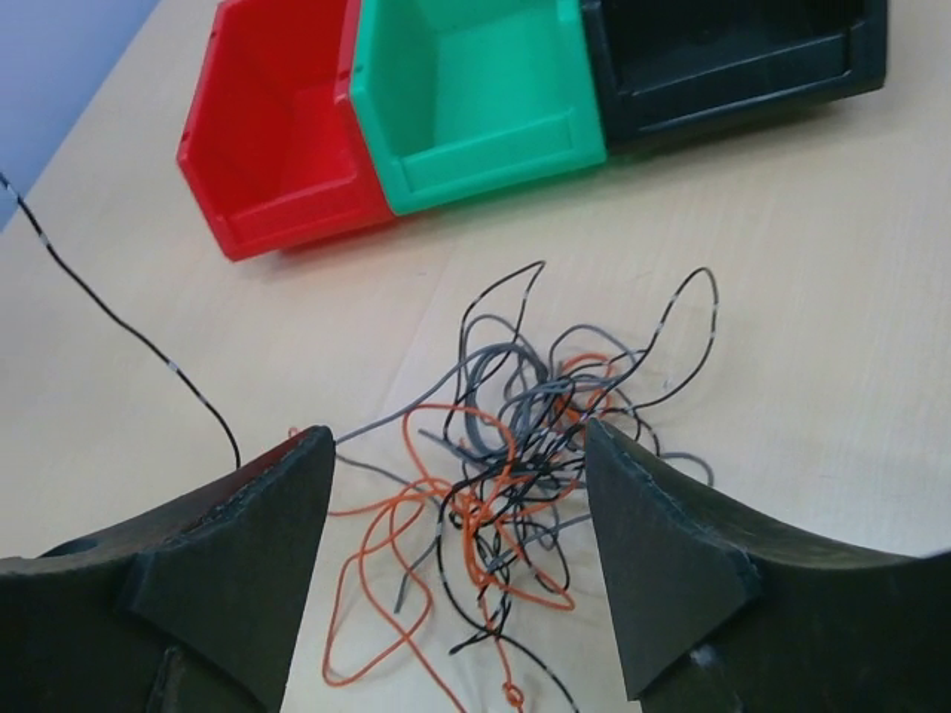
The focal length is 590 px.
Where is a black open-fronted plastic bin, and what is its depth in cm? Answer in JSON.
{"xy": [748, 77], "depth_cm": 25.8}
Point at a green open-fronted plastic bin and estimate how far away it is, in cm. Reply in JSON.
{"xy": [473, 92], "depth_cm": 37.8}
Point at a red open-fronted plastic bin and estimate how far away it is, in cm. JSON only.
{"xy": [275, 164], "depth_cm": 41.0}
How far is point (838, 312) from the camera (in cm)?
24.4
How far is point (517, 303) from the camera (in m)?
0.306
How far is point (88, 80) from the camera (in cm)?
63.3
